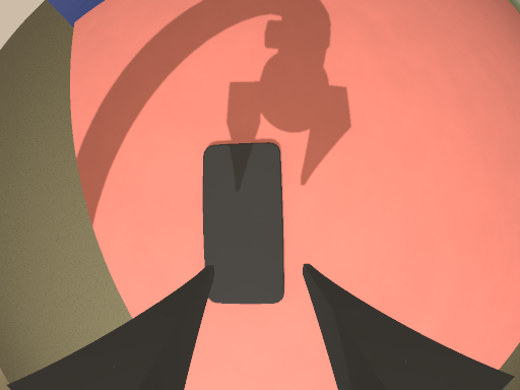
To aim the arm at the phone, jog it 12 mm left and 10 mm up.
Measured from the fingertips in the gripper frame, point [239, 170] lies 16 mm left, 54 mm up and 76 mm forward.
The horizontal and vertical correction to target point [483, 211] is 300 mm right and 11 mm up.
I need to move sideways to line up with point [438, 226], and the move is 198 mm right.
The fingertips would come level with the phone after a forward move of 66 mm.
